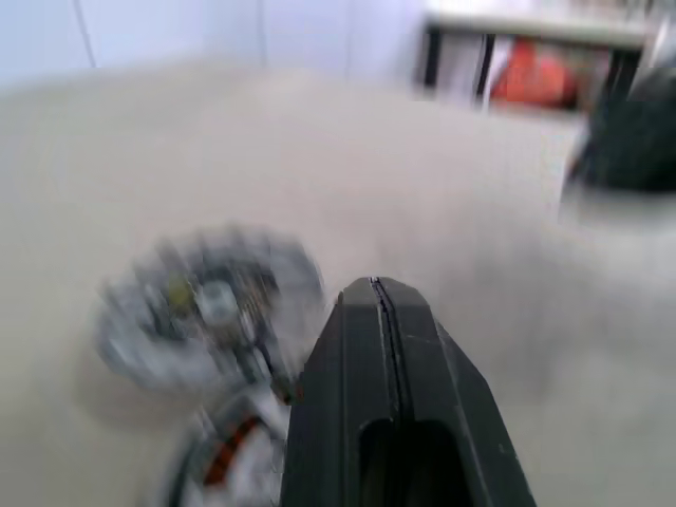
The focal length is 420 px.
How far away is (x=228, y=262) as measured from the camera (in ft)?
0.58

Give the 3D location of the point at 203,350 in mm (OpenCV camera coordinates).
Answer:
(-47, 33, 144)

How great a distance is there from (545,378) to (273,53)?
2.966 ft

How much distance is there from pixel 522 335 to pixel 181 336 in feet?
0.51

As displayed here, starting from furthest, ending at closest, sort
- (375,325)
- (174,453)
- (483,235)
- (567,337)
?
(483,235) → (567,337) → (174,453) → (375,325)

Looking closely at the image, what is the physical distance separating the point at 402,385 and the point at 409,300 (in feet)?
0.07

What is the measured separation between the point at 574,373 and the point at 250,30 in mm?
891

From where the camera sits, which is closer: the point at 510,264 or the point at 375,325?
the point at 375,325

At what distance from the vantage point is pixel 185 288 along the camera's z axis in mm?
163

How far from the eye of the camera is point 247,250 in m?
0.18

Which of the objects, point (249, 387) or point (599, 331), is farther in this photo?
point (599, 331)

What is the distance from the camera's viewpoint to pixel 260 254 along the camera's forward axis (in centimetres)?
18.4

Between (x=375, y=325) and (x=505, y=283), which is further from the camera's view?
(x=505, y=283)

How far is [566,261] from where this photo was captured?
260 mm

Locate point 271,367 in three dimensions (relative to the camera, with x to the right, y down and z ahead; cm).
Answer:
(-2.3, 3.8, 14.0)

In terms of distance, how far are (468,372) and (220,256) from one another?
13.4 cm

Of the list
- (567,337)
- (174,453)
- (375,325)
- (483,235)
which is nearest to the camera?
(375,325)

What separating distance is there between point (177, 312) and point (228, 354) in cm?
2.8

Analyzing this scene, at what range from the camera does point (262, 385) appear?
0.440 ft

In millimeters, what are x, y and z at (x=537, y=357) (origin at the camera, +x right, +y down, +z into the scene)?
(91, 47, 188)

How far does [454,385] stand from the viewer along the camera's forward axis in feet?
0.21

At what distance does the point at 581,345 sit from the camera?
197mm

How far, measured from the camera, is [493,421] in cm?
6.4
